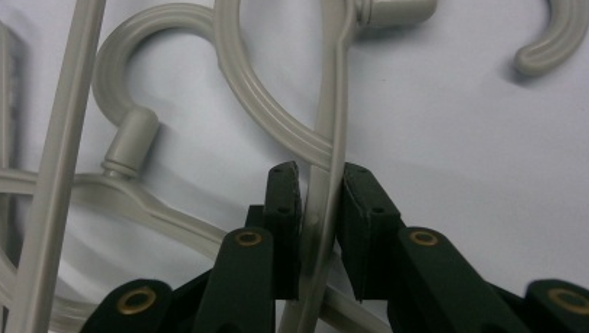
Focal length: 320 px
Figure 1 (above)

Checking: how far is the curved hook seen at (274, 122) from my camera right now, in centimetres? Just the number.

9.1

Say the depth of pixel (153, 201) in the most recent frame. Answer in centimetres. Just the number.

11.2

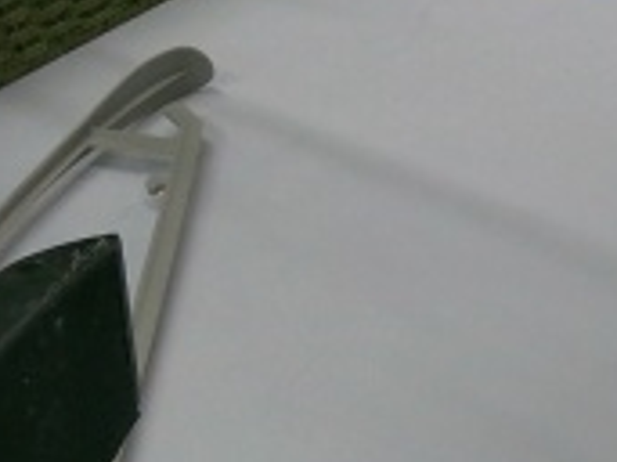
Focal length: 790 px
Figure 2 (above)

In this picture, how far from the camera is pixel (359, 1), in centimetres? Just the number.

46.8

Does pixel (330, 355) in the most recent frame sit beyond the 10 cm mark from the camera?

yes

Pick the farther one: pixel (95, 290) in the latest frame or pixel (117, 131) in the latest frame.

pixel (117, 131) in the latest frame

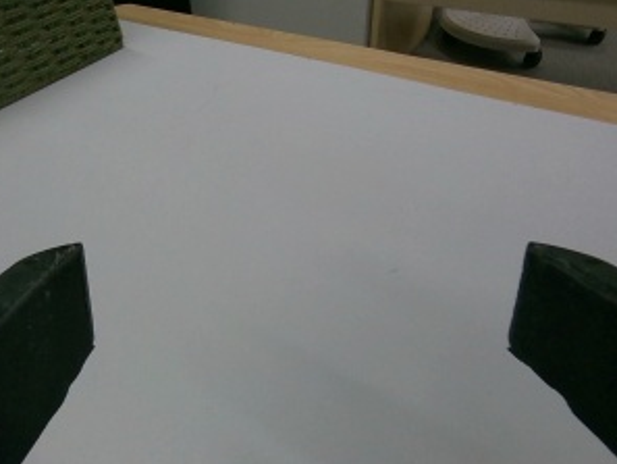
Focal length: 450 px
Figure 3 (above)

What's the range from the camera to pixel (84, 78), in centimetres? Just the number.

45.4

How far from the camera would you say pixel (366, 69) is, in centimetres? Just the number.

48.3

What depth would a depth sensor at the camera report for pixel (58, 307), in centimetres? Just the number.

7.2

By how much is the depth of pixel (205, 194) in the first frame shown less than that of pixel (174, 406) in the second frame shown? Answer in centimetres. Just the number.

15.6

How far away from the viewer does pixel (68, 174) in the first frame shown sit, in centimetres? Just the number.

8.2

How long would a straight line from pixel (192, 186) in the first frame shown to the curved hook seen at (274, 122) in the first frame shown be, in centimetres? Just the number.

5.1

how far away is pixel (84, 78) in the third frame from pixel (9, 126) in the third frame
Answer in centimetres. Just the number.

10.0

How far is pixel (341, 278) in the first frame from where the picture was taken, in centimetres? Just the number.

9.3

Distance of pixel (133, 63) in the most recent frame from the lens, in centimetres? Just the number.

47.5

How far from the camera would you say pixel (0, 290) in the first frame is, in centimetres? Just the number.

9.6

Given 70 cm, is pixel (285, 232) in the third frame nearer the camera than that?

yes

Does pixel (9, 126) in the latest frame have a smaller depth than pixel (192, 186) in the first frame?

no

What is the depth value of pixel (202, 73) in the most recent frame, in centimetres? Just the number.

45.3

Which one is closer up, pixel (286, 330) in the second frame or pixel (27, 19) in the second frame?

pixel (286, 330) in the second frame

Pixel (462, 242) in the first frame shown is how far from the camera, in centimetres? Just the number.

10.2

